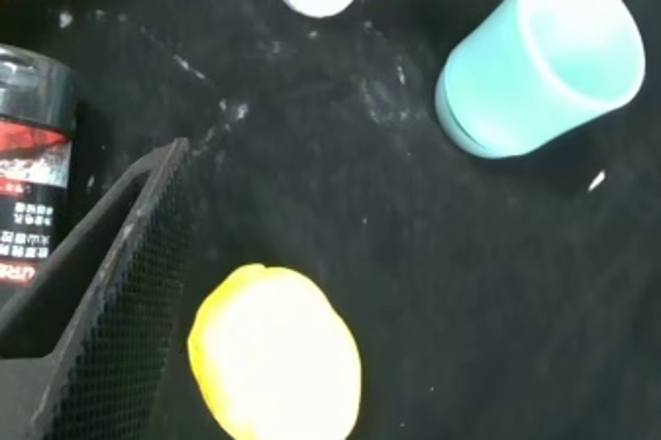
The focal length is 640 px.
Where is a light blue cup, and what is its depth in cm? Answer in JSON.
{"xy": [546, 67], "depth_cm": 29.5}
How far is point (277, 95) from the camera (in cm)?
33.1
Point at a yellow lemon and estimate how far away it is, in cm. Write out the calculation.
Pixel: (271, 348)
Edge pixels: (211, 412), (342, 322)
Size in pixels = √((342 − 211)² + (412 − 322)²) = 159 px
Physical size ≈ 5.9 cm
Distance = focal length × physical size ÷ size in pixels = 640 × 5.9 ÷ 159 = 23.7 cm
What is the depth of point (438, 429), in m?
0.307
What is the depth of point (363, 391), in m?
0.297
